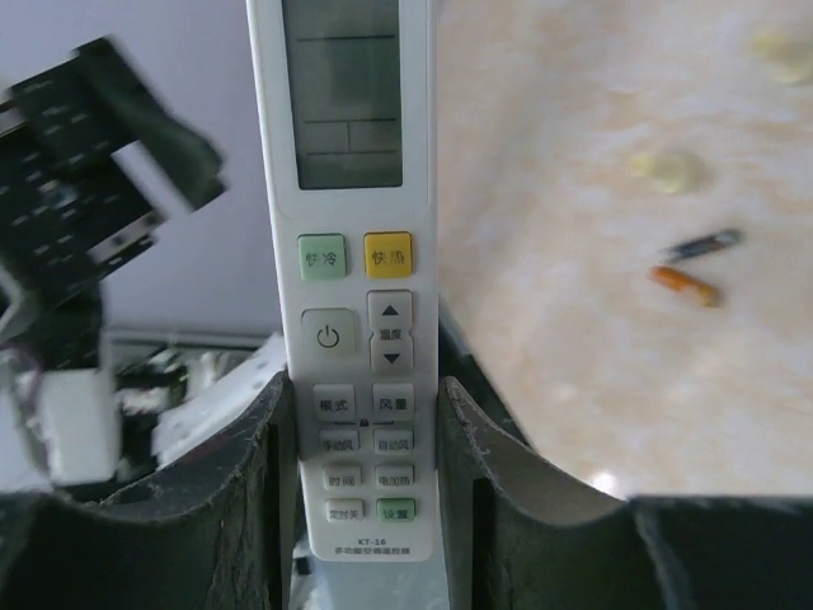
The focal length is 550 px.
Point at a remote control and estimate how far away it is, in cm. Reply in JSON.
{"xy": [344, 51], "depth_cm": 10.2}
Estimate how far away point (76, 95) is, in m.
0.28
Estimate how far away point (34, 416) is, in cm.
44.9
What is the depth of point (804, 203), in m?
0.28
